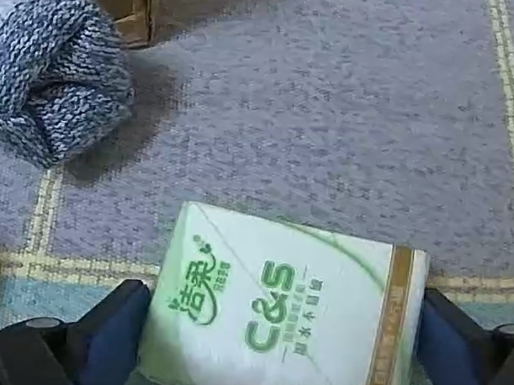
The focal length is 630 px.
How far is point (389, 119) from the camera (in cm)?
18.2
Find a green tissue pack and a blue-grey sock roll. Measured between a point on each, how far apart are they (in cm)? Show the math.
Green tissue pack: pixel (272, 313), depth ≈ 11.9 cm
Blue-grey sock roll: pixel (30, 71), depth ≈ 13.6 cm
Difference across the image ≈ 7.5 cm
Depth difference = 13.6 − 11.9 = 1.7 cm
Total distance = √(difference across the image² + depth difference²) = √(7.5² + 1.7²) = 7.7 cm
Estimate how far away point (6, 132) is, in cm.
13.7
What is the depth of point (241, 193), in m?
0.169
